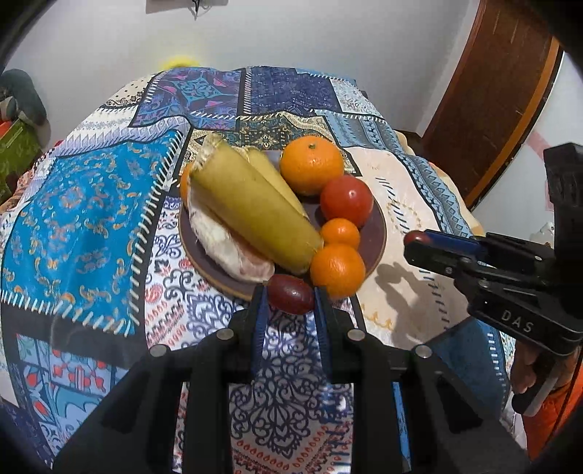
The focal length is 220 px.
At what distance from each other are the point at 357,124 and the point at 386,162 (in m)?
0.151

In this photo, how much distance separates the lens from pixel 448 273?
0.115 metres

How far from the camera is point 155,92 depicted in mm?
294

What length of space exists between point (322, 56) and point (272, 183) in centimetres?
133.9

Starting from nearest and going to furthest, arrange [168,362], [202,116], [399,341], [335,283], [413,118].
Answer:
[168,362], [335,283], [399,341], [202,116], [413,118]

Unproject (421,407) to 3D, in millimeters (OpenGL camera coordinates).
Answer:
(39, -52, -44)

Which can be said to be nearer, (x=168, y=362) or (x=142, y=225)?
(x=168, y=362)

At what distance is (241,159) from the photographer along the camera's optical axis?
0.124 meters

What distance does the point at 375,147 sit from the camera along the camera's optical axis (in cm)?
37.1

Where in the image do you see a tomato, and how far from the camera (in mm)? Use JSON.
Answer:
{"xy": [346, 201], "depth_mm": 185}

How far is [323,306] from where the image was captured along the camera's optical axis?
0.330 ft

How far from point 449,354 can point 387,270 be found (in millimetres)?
113

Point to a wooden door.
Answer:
(503, 84)

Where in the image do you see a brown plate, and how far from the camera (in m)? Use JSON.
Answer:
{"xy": [377, 233], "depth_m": 0.200}

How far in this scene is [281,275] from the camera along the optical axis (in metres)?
0.127

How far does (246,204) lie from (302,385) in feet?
0.418

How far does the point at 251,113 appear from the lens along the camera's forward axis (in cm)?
36.0

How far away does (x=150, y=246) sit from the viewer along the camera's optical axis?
163mm

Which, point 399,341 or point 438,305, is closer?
point 399,341

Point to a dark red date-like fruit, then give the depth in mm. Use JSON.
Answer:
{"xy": [290, 294], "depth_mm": 111}

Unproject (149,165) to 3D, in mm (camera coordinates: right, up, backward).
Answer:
(-170, 83, -218)
